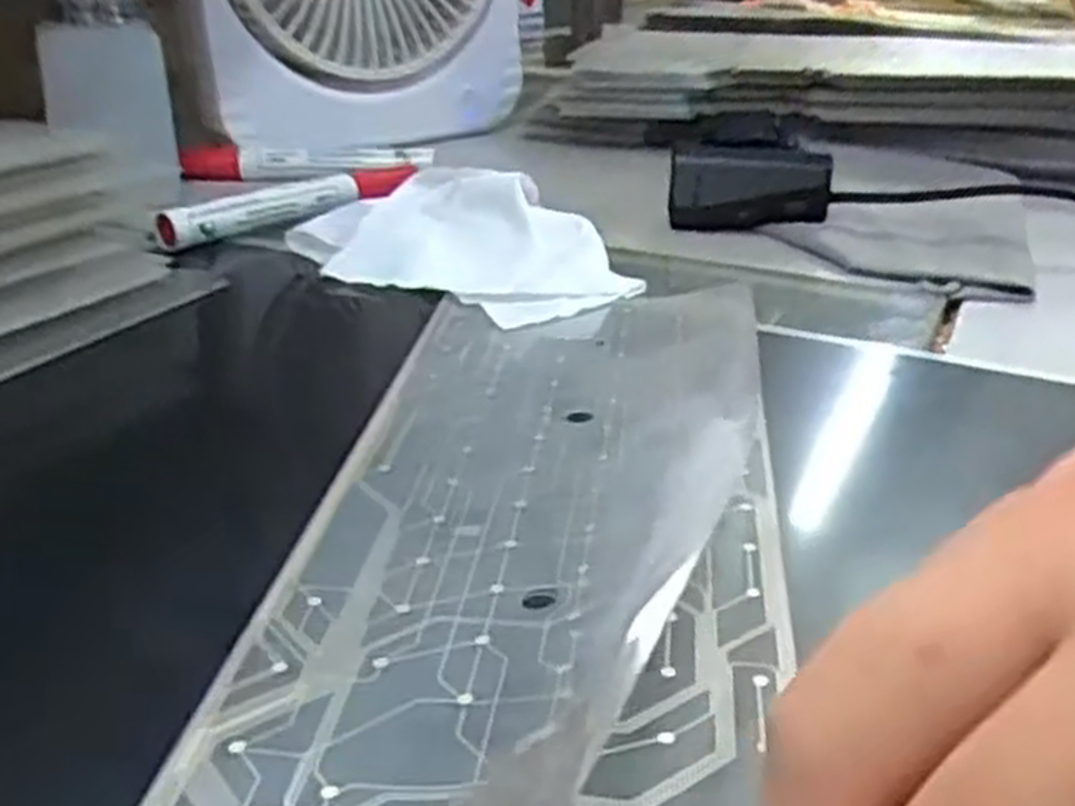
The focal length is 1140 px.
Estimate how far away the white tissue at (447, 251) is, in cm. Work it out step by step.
Opposite edges: (348, 205), (643, 292)
Actual size ≈ 11.5 cm
Size in the image = √((643 - 348)² + (292 - 205)²) = 308 px
Distance = focal length · actual size / size in the image = 1140 · 11.5 / 308 = 42.6 cm
